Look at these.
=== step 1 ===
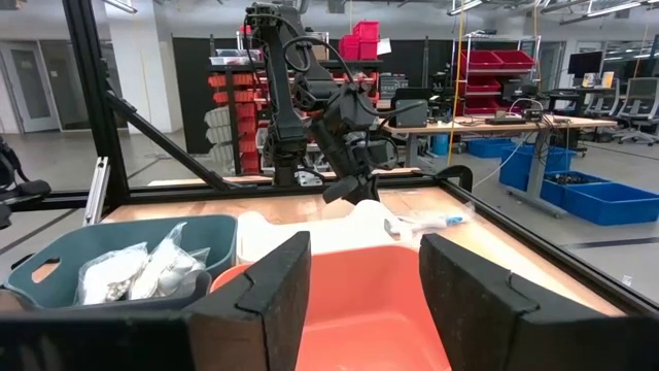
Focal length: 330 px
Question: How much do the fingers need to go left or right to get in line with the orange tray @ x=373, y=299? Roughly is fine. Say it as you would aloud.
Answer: right: four centimetres

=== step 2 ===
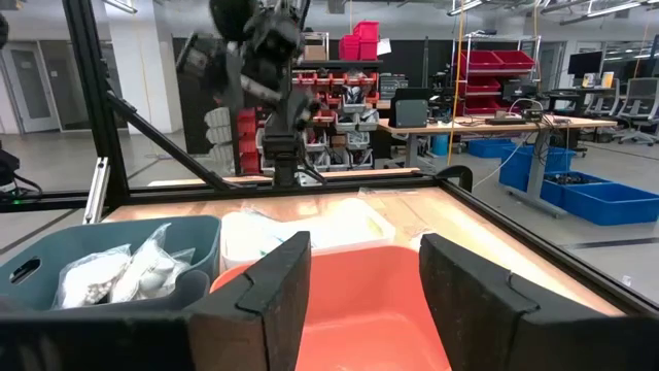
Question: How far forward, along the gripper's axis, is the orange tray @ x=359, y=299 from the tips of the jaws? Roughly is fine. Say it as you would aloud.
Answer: twenty-one centimetres

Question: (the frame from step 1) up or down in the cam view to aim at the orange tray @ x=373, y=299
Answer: down

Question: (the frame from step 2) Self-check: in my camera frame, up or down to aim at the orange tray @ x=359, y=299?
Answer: down

